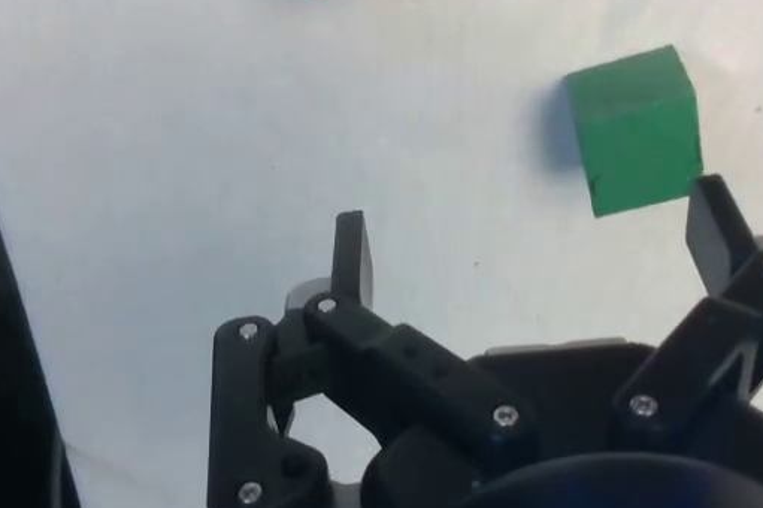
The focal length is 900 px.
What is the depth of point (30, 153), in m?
0.469
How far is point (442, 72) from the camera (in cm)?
42.8
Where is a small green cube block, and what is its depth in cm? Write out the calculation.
Pixel: (633, 130)
Edges: (622, 59), (657, 204)
Apparent size = √((657 - 622)² + (204 - 59)²) = 149 px
Actual size ≈ 6.8 cm
Distance = focal length · actual size / apparent size = 900 · 6.8 / 149 = 41.1 cm
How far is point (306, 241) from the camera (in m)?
0.493
